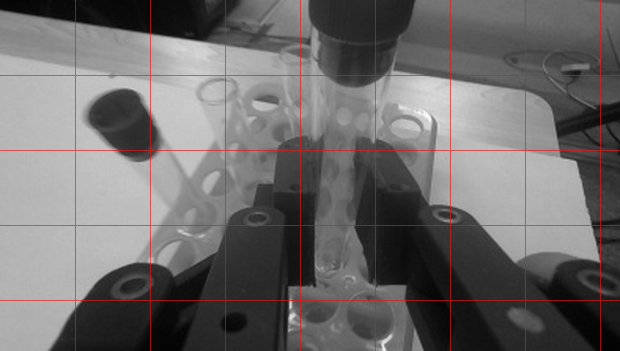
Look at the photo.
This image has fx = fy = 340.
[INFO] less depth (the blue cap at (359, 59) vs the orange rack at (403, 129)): blue cap
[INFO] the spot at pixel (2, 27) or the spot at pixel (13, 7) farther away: spot at pixel (13, 7)
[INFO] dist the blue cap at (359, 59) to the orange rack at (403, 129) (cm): 16.8
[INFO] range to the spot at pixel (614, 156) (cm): 117.4
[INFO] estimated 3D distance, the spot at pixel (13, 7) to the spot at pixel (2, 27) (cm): 114.5
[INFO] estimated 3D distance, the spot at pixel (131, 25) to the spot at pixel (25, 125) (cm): 131.4
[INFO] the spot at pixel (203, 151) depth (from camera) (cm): 26.1
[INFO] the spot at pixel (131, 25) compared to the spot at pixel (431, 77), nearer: spot at pixel (431, 77)
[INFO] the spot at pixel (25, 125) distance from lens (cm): 28.5
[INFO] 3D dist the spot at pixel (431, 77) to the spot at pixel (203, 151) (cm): 23.3
